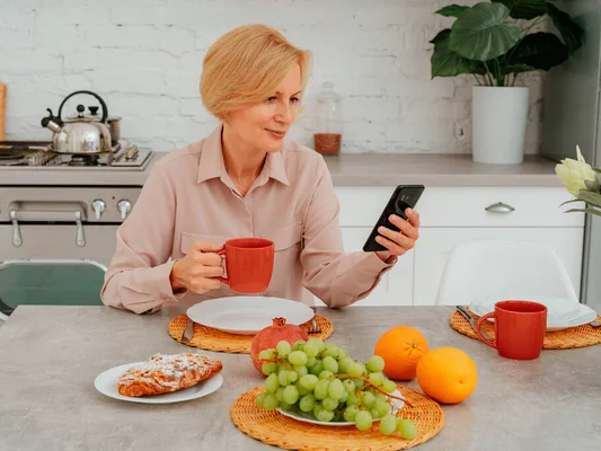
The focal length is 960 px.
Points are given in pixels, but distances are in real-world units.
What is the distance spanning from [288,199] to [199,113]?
162 cm

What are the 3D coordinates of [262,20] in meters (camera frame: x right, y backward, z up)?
(-0.15, -3.79, 0.81)

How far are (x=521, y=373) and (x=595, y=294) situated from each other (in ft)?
5.95

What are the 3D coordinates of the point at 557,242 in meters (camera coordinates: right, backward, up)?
(0.89, -3.34, -0.06)

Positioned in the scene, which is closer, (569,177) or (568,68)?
(569,177)

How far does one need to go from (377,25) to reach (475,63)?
1.69 ft

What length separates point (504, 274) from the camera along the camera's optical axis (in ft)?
8.13

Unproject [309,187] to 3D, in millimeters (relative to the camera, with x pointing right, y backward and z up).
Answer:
(22, -2322, 91)

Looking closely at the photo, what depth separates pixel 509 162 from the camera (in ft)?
11.8

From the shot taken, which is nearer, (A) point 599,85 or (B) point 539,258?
(B) point 539,258

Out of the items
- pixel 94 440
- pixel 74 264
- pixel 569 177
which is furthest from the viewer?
pixel 74 264

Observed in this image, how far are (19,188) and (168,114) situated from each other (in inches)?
31.8

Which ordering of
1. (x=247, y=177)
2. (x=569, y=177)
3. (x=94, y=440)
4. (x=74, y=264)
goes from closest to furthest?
(x=94, y=440), (x=569, y=177), (x=247, y=177), (x=74, y=264)

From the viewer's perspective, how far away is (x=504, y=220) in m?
3.31

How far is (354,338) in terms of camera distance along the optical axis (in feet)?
6.03

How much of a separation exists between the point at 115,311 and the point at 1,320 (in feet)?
4.81

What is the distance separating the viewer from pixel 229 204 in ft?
7.53

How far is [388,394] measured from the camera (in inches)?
53.3

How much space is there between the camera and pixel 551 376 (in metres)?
1.64

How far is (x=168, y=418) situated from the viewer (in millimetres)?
1417

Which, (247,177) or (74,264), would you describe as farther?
(74,264)

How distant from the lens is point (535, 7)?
11.5 feet

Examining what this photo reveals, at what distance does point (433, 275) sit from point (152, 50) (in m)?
1.43
